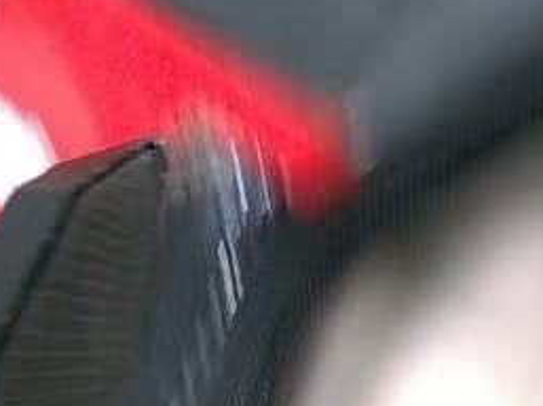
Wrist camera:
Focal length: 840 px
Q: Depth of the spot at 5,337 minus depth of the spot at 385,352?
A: Close to -78mm.
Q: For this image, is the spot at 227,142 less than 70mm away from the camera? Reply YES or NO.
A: NO.
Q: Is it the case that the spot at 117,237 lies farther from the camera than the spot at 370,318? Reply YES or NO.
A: NO.
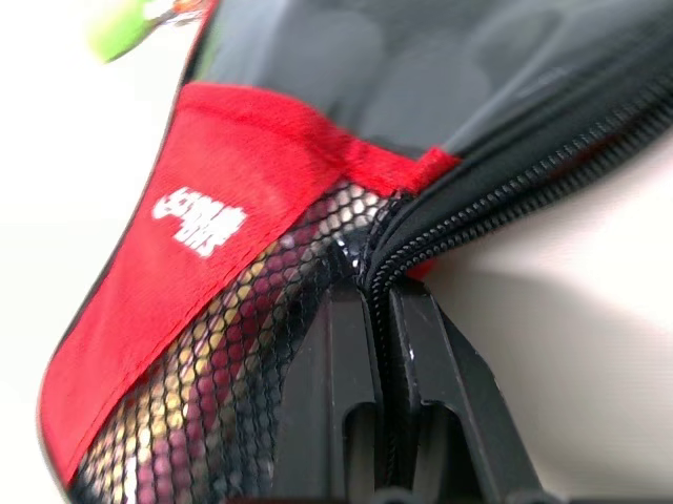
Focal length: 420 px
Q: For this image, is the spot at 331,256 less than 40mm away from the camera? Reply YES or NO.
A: NO.
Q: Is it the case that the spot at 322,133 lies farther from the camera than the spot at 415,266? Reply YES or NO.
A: YES.
